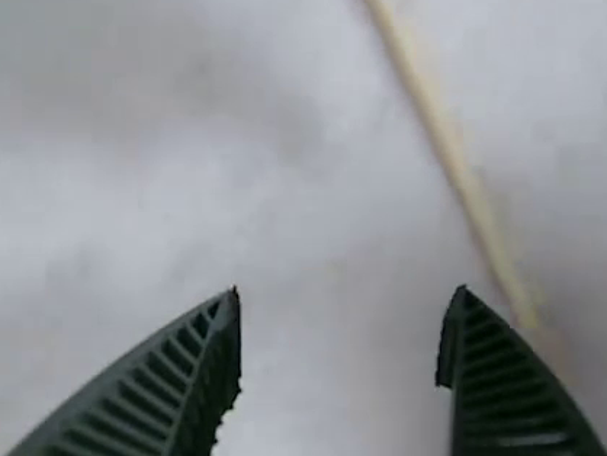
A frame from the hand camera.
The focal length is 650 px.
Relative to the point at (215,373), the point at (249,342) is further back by 6.5 centimetres.
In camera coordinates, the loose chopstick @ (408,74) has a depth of 15.5 centimetres.
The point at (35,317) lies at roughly 16.9 centimetres from the camera.
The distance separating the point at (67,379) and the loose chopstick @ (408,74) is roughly 11.8 centimetres.
